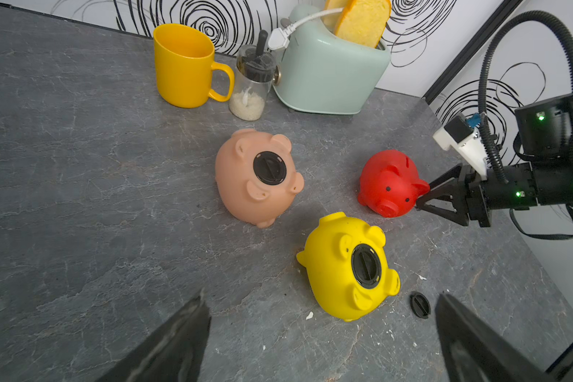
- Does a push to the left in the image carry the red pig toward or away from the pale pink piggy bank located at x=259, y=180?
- toward
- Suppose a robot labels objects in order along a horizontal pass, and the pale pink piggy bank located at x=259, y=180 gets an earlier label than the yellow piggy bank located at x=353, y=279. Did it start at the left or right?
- left
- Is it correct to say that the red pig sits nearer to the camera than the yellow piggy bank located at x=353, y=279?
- no
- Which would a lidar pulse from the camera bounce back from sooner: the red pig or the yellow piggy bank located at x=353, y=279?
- the yellow piggy bank
